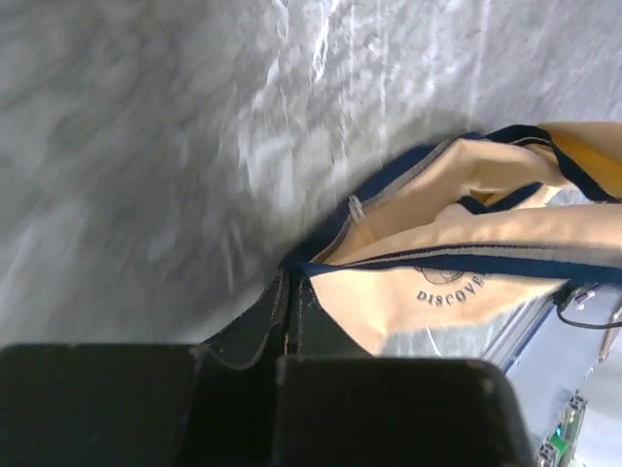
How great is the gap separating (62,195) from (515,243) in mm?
148

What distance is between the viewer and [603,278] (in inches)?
4.92

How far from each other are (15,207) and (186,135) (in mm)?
50

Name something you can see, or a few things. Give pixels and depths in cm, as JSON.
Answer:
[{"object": "underwear", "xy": [457, 263], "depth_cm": 14.2}]

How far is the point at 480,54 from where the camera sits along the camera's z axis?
20.3 centimetres

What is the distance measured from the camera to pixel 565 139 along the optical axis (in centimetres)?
18.9

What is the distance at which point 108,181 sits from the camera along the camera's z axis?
111 mm

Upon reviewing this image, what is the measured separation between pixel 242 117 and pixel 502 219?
10.2 cm

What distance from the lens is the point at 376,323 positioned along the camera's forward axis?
0.180m

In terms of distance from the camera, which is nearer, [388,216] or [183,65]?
[183,65]

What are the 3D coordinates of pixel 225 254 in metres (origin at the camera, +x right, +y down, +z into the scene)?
(-0.032, 0.007, 0.144)

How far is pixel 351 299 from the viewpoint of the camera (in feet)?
0.547

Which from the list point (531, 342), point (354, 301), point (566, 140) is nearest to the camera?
point (354, 301)

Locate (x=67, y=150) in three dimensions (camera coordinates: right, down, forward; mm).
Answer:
(-66, -23, 102)

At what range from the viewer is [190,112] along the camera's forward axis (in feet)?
0.389

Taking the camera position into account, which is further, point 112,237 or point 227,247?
point 227,247

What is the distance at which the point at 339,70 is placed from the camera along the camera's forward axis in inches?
5.86

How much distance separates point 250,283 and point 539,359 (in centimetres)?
47.4
